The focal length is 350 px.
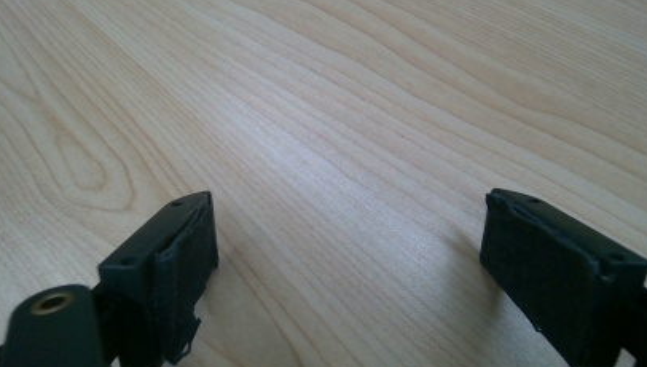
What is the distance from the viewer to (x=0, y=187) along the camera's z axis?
0.112m

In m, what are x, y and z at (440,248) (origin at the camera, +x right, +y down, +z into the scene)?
(0.035, 0.019, 0.105)

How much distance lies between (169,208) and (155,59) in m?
0.095

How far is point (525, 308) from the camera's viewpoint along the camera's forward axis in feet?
0.240

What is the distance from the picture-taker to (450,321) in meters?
0.095

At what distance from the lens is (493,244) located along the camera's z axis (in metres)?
0.085

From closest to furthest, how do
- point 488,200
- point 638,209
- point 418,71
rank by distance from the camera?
point 488,200
point 638,209
point 418,71

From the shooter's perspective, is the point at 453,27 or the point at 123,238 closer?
the point at 123,238

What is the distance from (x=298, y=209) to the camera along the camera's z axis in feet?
0.361

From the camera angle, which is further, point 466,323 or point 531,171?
point 531,171

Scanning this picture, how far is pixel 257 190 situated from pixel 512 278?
0.075 metres

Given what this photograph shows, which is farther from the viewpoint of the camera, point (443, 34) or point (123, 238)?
point (443, 34)

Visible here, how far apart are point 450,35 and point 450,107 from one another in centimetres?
4.2

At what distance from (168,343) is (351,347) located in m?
0.048

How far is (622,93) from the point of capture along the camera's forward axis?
136 mm

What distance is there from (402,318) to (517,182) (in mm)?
61

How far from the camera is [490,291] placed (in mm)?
99

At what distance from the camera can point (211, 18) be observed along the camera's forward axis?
0.512 feet

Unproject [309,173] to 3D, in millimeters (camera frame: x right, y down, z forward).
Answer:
(-5, -3, 117)

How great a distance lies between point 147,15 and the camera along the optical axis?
0.157 m

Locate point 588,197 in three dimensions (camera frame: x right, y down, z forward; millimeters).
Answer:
(87, 4, 114)

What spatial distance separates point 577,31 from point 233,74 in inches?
5.95

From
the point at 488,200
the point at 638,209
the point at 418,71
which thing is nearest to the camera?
the point at 488,200
